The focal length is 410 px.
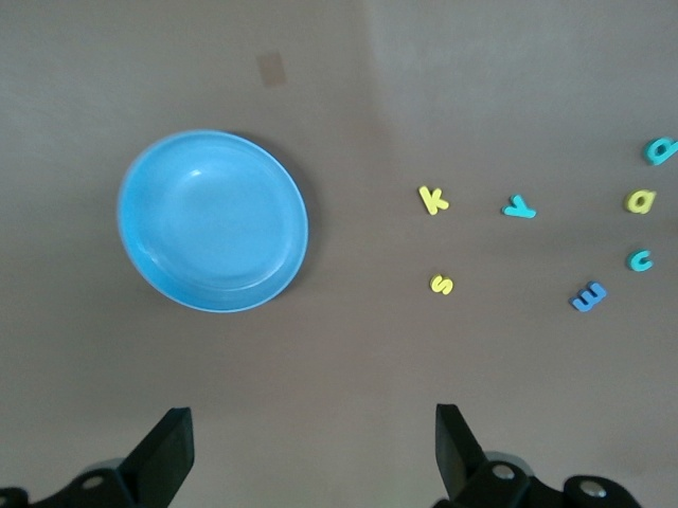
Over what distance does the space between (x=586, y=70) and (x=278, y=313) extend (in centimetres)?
41.9

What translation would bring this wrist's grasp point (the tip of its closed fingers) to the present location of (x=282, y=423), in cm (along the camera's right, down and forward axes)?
(-7.0, 15.8, 38.1)

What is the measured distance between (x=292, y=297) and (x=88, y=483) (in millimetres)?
384

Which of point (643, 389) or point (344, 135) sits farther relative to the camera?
point (643, 389)

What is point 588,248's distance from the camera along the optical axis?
0.469 m

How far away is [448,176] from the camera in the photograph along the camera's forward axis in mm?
441

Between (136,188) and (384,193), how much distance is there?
0.260 meters

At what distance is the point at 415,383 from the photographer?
1.725 feet

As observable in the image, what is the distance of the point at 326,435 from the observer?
1.811 ft

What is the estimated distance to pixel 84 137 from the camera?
42.4 centimetres

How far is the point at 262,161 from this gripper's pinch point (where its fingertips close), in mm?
314

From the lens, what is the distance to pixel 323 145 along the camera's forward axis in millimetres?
429

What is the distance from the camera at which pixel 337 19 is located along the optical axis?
1.281 feet

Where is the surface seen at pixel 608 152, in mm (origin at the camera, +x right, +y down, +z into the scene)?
(284, -113, 434)

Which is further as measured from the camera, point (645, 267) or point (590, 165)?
point (645, 267)

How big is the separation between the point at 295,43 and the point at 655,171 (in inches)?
15.91

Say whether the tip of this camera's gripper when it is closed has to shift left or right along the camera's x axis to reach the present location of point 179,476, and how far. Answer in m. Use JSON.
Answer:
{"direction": "left", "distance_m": 0.044}

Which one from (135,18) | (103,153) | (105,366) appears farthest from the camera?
(105,366)

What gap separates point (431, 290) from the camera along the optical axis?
0.483 m

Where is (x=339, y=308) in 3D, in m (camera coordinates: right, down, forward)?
(-0.003, 0.060, 0.490)

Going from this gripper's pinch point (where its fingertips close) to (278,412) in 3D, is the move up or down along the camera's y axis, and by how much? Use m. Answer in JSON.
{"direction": "down", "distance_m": 0.140}

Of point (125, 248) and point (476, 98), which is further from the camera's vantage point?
point (125, 248)

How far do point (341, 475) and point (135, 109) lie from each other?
529 millimetres

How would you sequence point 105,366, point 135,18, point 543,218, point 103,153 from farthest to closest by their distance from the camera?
point 105,366
point 543,218
point 103,153
point 135,18

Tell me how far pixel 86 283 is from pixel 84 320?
0.050m

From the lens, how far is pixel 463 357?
1.687 feet

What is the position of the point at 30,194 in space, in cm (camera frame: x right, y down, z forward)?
(-33.9, -7.0, 44.2)
